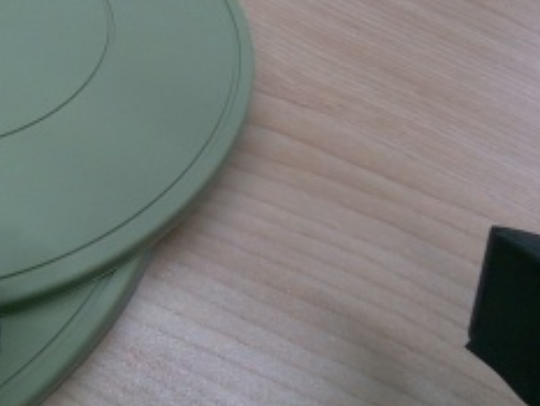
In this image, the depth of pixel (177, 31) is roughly 12.9 cm.
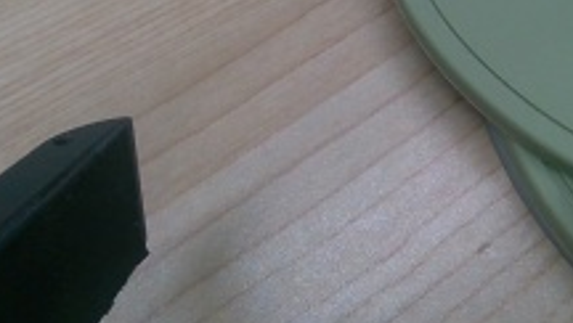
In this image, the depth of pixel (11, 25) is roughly 14.8 cm.
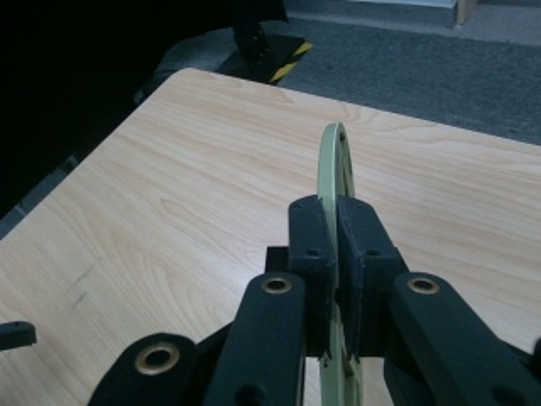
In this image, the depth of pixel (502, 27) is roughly 120.6 cm.
